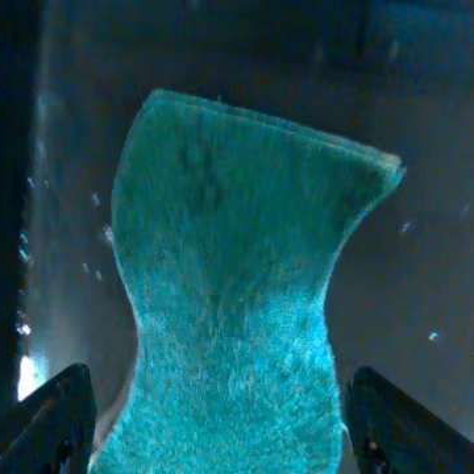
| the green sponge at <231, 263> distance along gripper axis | 2 cm |
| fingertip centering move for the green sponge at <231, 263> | right 0 cm / up 2 cm |
